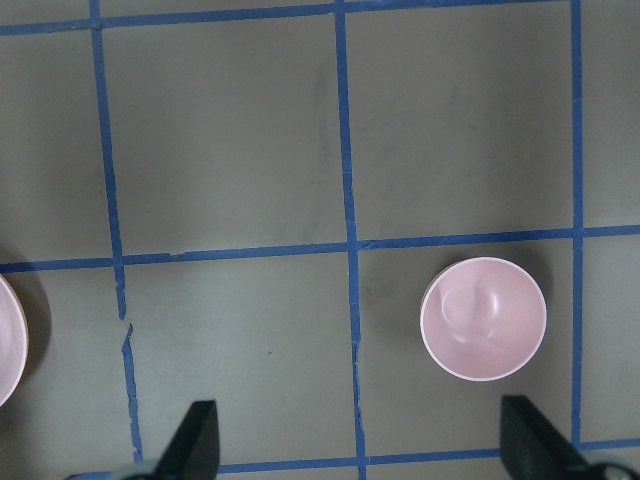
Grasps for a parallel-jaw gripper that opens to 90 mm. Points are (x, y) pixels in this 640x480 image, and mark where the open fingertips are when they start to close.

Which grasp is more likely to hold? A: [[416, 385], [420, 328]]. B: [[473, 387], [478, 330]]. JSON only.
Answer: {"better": "B", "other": "finger_hits_object"}

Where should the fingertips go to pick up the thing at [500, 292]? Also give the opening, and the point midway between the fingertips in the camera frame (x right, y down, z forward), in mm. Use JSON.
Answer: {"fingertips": [[483, 324], [551, 319]], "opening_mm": 68, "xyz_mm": [196, 81, 464]}

